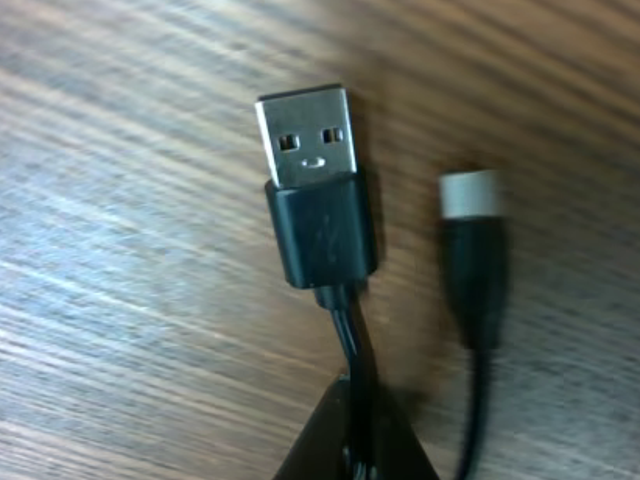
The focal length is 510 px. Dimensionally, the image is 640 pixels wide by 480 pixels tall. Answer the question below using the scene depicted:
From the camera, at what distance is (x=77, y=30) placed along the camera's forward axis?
7.7 cm

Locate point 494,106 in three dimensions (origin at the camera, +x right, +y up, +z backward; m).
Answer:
(0.027, 0.020, -0.075)

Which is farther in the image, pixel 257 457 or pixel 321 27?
pixel 257 457

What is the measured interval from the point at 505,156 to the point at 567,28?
2.0cm

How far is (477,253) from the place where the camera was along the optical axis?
3.19 inches

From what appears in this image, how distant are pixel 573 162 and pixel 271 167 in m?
0.047

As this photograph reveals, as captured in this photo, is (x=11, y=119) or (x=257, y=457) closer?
(x=11, y=119)

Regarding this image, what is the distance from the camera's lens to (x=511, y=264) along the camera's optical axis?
0.275 ft

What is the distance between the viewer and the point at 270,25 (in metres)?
0.074

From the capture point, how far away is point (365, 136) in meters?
0.078

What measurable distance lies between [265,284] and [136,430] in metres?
0.044

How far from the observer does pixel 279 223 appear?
0.079 meters

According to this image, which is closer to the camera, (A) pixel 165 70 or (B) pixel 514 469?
(A) pixel 165 70

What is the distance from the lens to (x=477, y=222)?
0.079m

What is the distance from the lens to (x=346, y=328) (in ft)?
0.292

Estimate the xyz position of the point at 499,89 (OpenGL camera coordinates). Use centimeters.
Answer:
(2.7, 2.3, -7.4)
